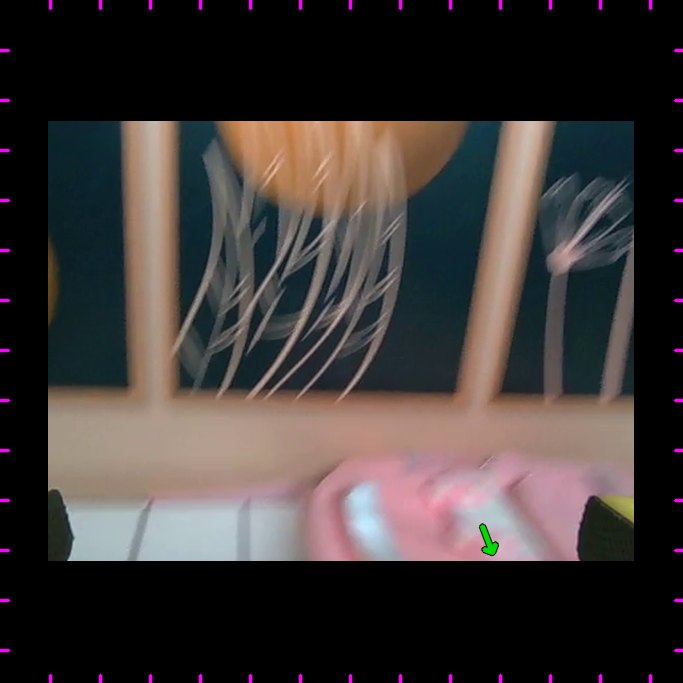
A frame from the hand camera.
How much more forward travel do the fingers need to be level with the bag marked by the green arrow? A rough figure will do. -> about 23 cm
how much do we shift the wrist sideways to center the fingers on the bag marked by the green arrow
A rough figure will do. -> right 14 cm
